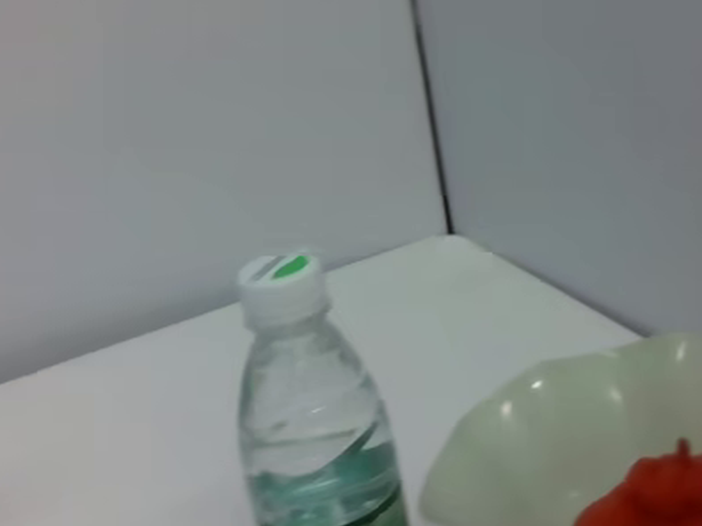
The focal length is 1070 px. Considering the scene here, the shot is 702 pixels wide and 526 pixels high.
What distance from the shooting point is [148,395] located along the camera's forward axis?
2.365 feet

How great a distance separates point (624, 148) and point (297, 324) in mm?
302

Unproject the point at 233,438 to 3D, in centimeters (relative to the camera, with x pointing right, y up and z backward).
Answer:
(-7.0, -10.4, -64.9)

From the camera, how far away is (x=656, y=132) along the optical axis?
0.588 m

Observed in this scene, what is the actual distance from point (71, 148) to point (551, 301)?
353mm

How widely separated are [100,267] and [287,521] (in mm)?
436

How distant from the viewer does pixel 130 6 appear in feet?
2.454

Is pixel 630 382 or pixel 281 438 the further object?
pixel 630 382

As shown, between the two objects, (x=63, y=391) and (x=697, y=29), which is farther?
(x=63, y=391)

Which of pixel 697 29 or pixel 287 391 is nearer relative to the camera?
pixel 287 391

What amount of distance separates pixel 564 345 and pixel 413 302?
0.440ft

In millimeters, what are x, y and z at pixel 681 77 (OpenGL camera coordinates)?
(172, 97, -554)

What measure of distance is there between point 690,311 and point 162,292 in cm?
39.9

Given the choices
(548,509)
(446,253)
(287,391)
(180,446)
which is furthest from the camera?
(446,253)

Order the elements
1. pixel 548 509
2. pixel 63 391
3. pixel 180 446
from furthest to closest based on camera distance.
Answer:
1. pixel 63 391
2. pixel 180 446
3. pixel 548 509

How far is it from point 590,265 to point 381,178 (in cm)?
21.2

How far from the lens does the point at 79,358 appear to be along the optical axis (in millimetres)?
795

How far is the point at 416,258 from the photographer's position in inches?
33.20

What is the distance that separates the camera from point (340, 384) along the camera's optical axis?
0.403 metres

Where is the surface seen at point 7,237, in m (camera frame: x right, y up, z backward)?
(-0.243, 0.019, -0.776)

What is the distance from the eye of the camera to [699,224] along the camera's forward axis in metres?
0.579

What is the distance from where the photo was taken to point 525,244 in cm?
77.2

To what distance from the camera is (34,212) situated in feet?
2.548
